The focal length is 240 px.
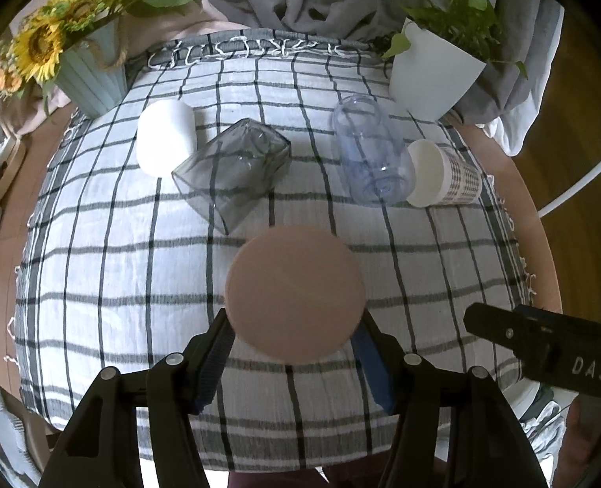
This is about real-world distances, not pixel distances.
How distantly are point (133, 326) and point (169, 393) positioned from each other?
0.161 metres

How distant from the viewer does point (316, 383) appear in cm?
17.1

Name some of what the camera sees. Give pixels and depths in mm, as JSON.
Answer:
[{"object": "pink cup", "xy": [295, 295], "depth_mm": 82}, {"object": "checked cloth", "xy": [99, 259], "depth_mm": 183}]

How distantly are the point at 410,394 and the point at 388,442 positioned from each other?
17.1 centimetres

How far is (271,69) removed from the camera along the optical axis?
326 millimetres

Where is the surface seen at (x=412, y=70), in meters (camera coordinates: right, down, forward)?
(0.167, -0.259, 0.262)

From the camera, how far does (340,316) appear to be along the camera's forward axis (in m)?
0.082

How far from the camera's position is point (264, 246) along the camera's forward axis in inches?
3.42

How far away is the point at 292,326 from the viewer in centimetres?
8.0

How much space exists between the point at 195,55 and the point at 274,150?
0.347m

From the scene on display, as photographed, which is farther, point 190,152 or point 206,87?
point 206,87

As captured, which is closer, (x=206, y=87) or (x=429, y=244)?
(x=429, y=244)

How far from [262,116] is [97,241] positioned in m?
0.244

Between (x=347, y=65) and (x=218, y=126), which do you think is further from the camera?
(x=347, y=65)

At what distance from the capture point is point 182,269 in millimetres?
194

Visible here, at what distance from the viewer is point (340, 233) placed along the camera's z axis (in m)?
0.225

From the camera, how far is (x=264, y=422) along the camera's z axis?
15.4cm

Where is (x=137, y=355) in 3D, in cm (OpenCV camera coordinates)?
(-14.1, 9.6, 15.8)
